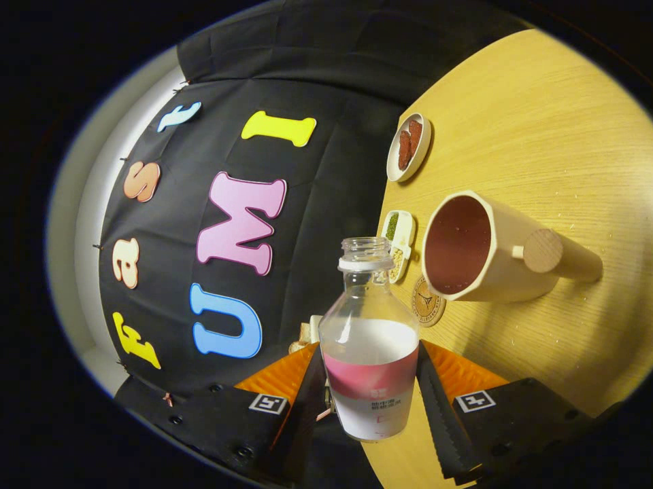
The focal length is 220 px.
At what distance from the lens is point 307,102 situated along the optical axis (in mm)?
770

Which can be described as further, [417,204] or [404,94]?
[404,94]

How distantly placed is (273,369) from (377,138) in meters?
0.900

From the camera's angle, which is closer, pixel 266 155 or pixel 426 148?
pixel 426 148

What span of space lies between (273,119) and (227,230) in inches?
20.72

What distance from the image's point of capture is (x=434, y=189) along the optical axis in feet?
1.305

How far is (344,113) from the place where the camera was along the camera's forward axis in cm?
77.4

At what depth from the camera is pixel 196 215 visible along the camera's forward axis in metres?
0.721

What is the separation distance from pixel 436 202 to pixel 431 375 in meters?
0.379

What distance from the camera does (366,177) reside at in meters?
0.759

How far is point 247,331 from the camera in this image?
0.702 metres

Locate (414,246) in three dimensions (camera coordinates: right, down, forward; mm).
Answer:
(180, 5, 432)

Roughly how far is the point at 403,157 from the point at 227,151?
2.139 feet

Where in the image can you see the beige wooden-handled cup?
(497, 248)

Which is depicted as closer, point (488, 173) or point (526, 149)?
point (526, 149)

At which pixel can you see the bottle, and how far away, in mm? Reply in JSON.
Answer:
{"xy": [369, 340], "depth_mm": 104}

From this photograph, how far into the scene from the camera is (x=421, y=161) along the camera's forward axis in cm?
44.8

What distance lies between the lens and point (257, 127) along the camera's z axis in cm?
75.1

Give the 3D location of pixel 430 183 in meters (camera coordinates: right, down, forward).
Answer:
(0.212, -0.150, 0.413)
